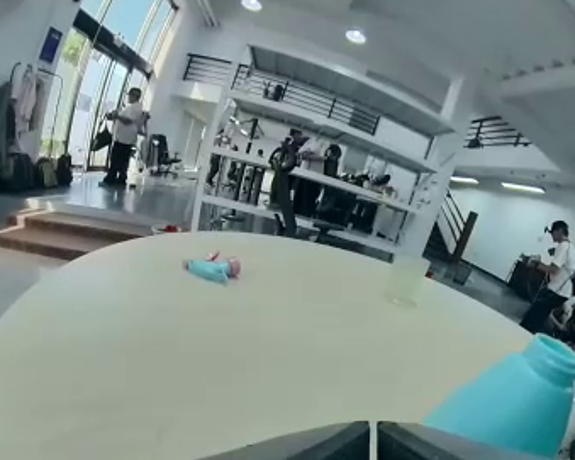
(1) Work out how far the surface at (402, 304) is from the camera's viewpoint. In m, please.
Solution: Its depth is about 0.47 m.
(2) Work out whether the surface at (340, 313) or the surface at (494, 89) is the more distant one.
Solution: The surface at (494, 89) is farther.
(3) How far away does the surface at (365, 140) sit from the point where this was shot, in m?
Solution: Looks like 2.04 m.
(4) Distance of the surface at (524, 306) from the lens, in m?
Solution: Approximately 3.04 m.
